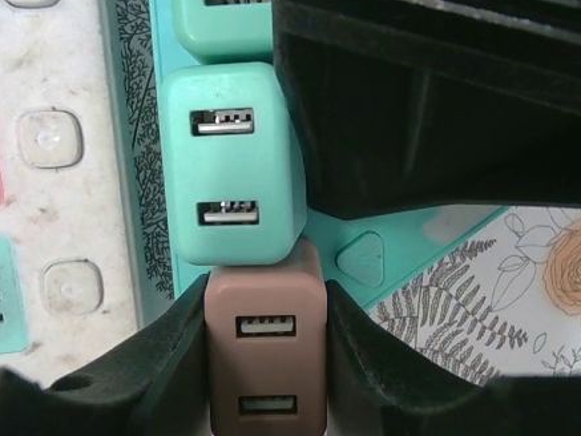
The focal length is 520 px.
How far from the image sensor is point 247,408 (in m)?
0.110

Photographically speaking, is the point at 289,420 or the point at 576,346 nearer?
the point at 289,420

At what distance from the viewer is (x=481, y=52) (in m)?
0.067

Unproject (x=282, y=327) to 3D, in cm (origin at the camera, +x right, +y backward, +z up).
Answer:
(-0.2, -10.8, -2.3)

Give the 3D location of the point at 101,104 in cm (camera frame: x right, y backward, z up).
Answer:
(-5.1, -14.0, 3.1)

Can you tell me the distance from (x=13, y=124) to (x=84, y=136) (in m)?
0.018

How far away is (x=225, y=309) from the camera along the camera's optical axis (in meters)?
0.106

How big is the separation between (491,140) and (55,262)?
116 millimetres

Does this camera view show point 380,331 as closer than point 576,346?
Yes

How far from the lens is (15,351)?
0.475 feet

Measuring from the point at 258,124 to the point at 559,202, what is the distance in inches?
2.24

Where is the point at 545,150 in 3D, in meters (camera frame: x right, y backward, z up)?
(0.045, -0.094, 0.012)

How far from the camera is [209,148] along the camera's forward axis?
0.100 meters

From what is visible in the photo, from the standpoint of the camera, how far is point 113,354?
8.4 centimetres

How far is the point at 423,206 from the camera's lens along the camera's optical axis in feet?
0.392

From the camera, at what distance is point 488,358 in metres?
0.214

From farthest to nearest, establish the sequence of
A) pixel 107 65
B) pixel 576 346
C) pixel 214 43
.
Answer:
pixel 576 346
pixel 107 65
pixel 214 43

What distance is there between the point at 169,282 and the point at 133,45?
0.079 metres

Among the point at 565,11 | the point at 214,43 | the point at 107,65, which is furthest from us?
the point at 107,65

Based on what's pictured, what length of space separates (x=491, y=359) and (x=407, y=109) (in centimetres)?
15.5

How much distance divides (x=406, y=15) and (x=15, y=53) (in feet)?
0.361

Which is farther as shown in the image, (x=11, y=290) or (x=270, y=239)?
(x=11, y=290)

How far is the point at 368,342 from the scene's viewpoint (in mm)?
96
